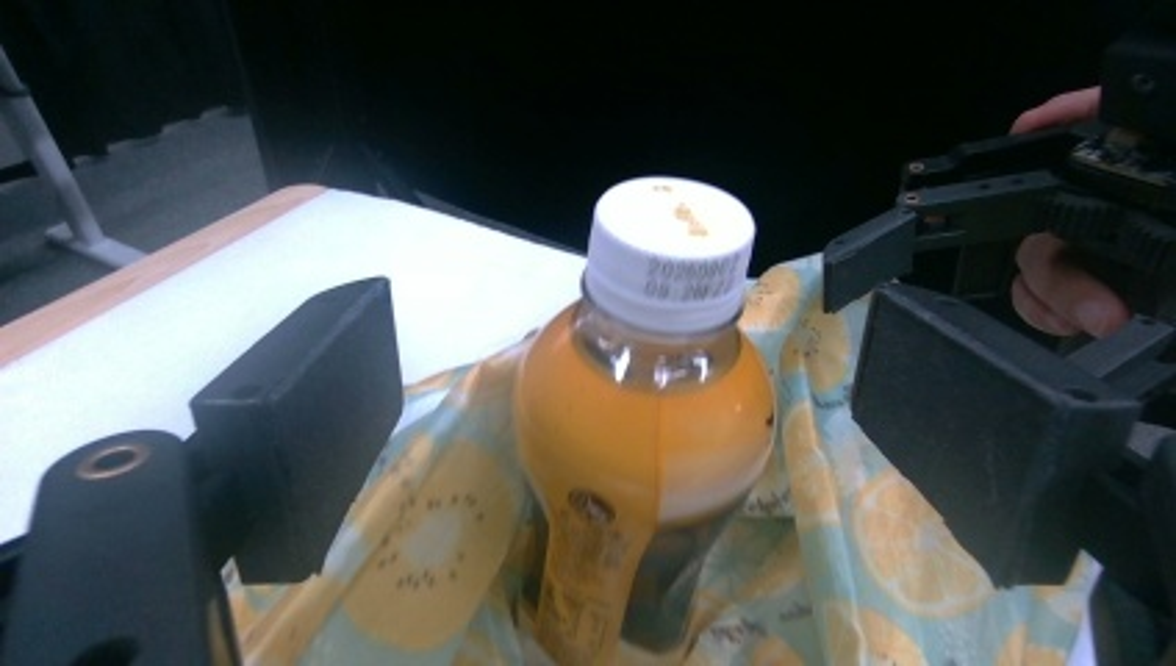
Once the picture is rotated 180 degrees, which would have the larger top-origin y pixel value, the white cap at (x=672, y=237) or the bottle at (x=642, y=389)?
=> the white cap
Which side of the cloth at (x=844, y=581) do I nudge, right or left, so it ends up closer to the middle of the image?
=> right
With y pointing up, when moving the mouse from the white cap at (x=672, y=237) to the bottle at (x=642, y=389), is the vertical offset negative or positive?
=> negative
